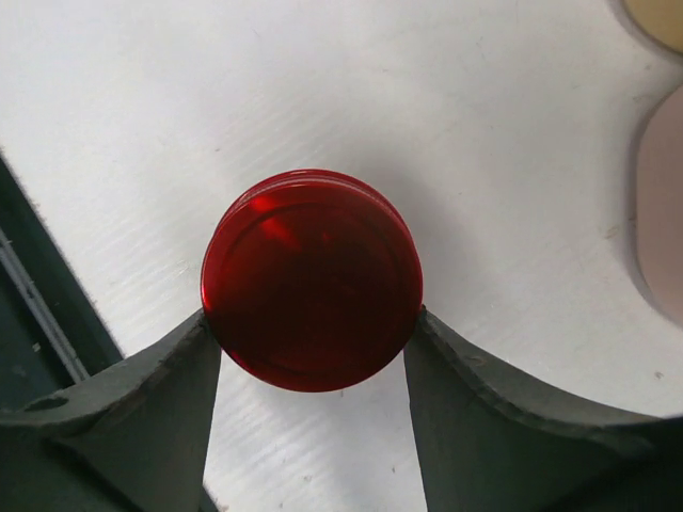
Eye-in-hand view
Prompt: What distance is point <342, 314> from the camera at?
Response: 12.4 cm.

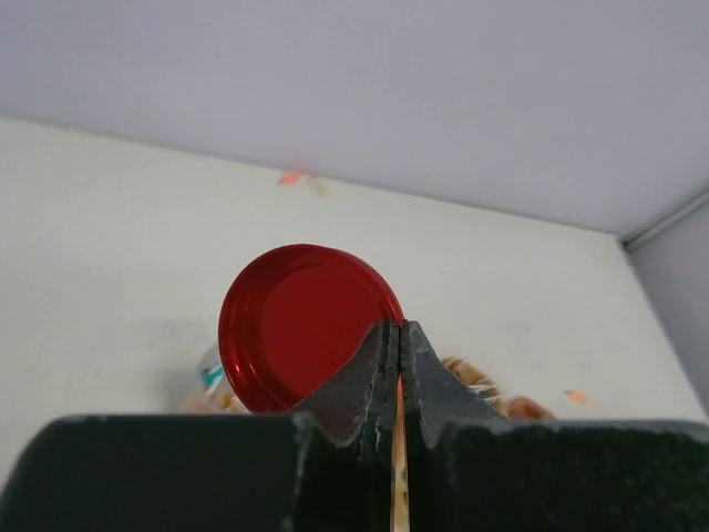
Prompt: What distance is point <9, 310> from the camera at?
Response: 42.6 cm.

